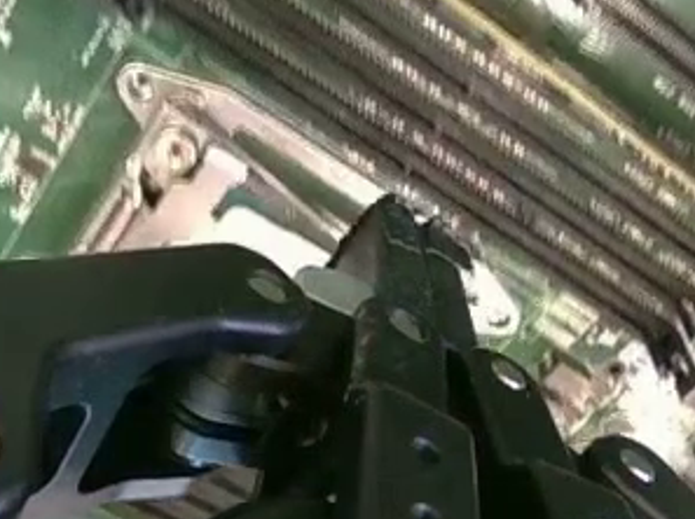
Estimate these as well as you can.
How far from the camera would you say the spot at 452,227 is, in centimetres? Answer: Roughly 20.2cm from the viewpoint.
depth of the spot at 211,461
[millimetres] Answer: Approximately 106mm.
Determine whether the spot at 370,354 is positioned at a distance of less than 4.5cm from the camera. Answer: no
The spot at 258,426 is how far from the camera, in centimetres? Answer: It's 10.8cm away.
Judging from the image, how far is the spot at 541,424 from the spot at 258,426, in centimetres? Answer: roughly 3.6cm
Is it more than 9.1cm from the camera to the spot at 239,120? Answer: yes
